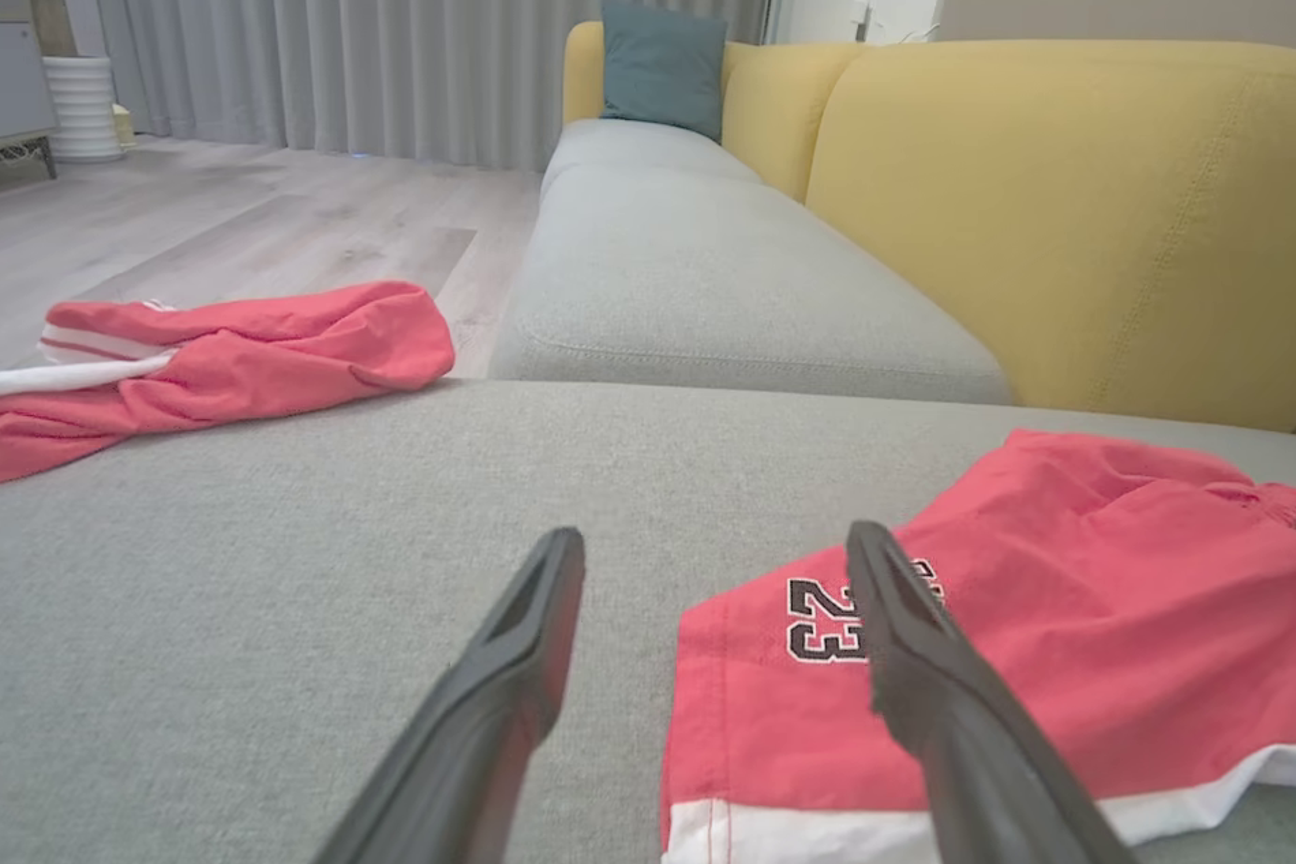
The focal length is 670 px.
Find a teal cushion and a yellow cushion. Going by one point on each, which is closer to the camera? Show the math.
Teal cushion: at (660, 44), depth ≈ 242.9 cm
Yellow cushion: at (1139, 197), depth ≈ 62.4 cm
Depths: 62.4 < 242.9
Answer: yellow cushion
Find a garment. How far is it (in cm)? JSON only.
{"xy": [1145, 583], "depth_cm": 27.6}
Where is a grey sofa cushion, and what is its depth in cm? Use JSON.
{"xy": [150, 640], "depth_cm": 23.2}
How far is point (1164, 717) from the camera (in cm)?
22.6
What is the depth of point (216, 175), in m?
2.52
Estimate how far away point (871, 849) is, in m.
0.20
